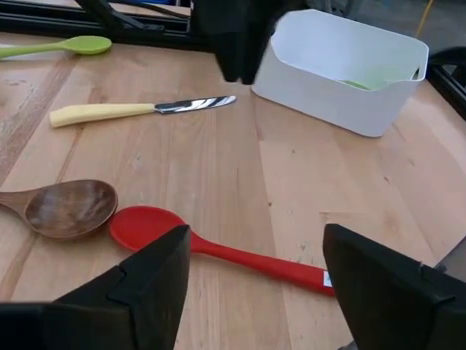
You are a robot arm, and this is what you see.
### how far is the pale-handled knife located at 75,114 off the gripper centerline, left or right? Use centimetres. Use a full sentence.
The arm's lateral step to align the jaws with the pale-handled knife located at 75,114 is 16.9 cm to the left.

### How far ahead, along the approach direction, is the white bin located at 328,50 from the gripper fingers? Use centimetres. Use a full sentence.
The along-axis distance from the fingertips to the white bin located at 328,50 works out to 41.0 cm.

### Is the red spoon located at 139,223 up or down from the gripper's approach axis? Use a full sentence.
For pointing at the red spoon located at 139,223, the required vertical shift in the gripper's frame is down.

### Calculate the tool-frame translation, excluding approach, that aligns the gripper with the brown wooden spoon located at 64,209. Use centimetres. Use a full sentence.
Aligning the claw with the brown wooden spoon located at 64,209 in the end effector's frame takes 13.5 cm to the left and 5.1 cm down.

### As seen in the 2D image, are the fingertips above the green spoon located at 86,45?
No.

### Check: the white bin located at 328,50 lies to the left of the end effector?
no

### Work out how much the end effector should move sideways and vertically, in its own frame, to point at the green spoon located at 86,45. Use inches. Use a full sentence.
To center the green spoon located at 86,45 on the tool axis, the gripper moves 8.0 in to the left and 3.0 in up.

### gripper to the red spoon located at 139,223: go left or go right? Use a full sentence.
Aligning the TCP with the red spoon located at 139,223 requires a shift to the left.

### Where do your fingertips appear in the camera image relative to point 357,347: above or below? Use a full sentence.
The fingertips appear above point 357,347 in the camera image.

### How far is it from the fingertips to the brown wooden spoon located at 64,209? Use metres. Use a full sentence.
From the end effector fingertips to the brown wooden spoon located at 64,209 it is 0.193 m.

